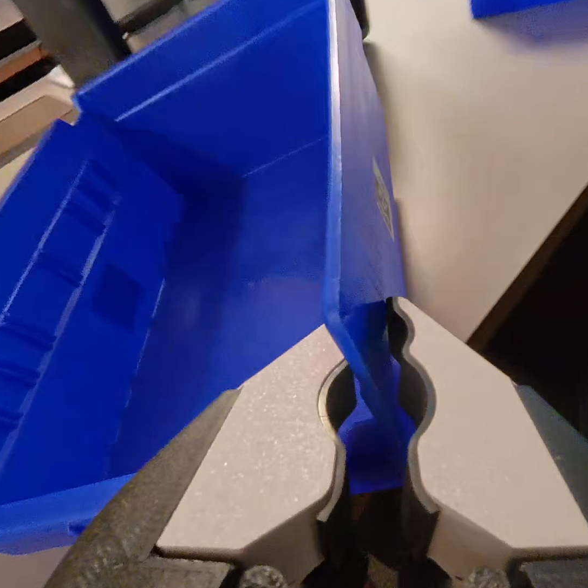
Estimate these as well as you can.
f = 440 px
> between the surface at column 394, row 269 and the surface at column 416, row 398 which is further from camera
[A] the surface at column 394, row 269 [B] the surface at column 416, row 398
[A]
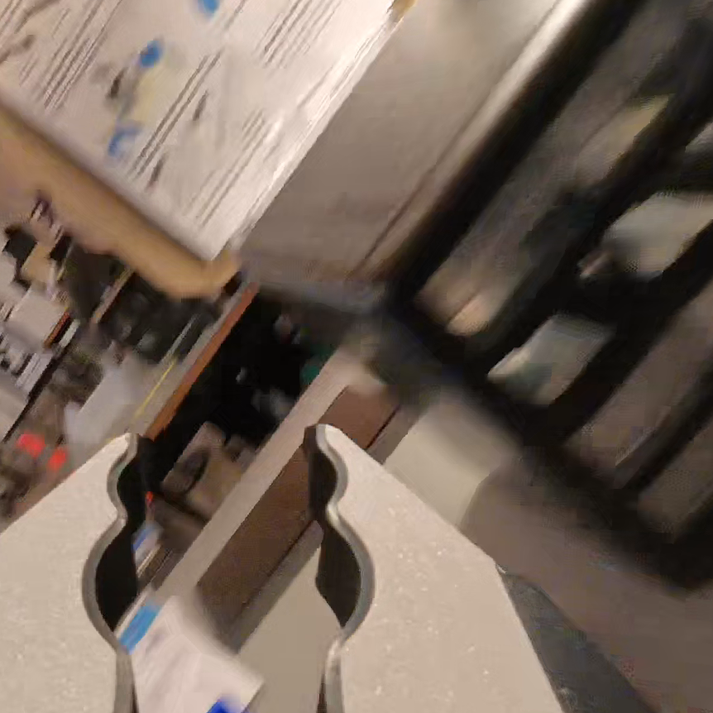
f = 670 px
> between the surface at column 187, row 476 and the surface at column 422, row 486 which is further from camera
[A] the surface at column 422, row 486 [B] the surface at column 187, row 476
[B]
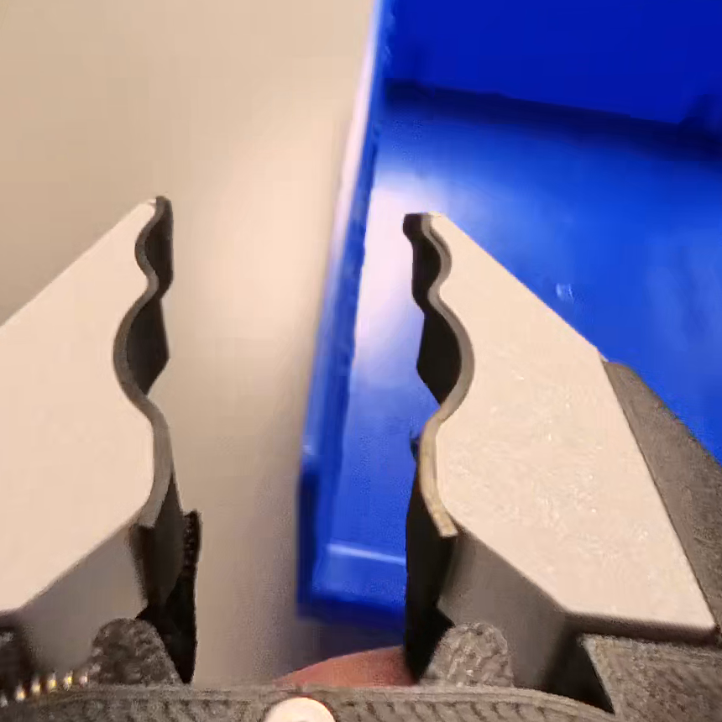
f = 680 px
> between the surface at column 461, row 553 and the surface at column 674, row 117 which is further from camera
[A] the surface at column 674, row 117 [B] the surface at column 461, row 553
[A]
